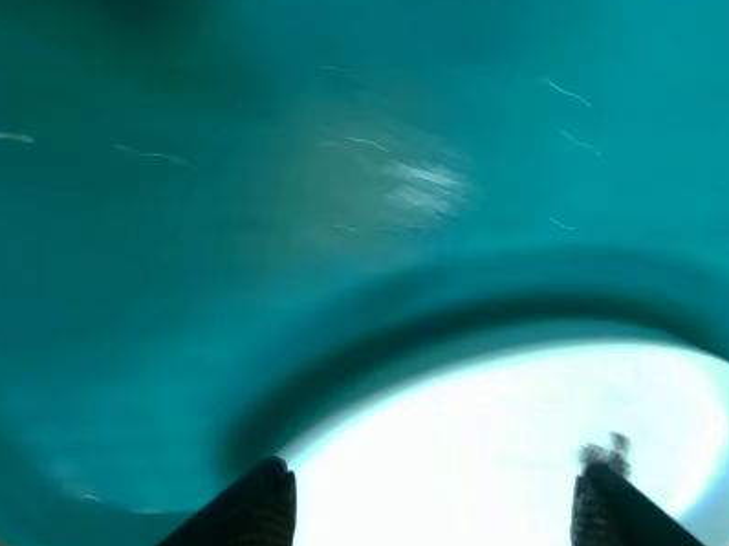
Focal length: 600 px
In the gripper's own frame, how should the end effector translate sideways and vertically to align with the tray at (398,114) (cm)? 0.6 left, 5.0 up
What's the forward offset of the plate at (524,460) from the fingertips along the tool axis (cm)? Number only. 8.3
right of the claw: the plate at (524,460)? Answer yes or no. yes
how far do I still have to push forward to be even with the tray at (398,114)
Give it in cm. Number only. 4.6
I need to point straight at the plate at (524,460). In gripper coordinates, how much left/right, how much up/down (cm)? 3.1 right, 7.1 down
